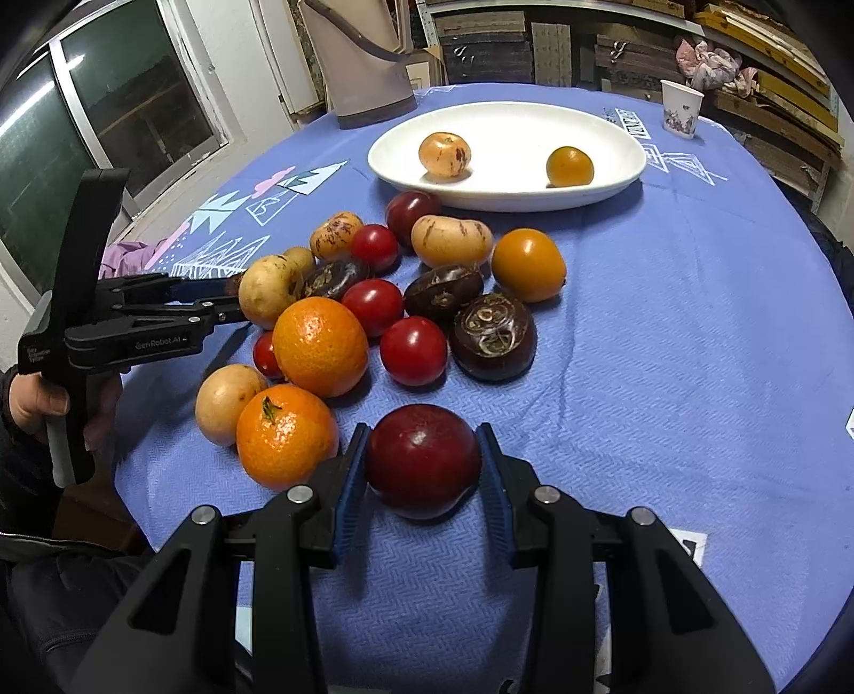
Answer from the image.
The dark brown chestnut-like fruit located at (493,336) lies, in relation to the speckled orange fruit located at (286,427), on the right side of it in the image.
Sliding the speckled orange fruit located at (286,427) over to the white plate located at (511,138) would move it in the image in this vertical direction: up.
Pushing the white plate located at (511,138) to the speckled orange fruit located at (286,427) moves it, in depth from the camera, closer
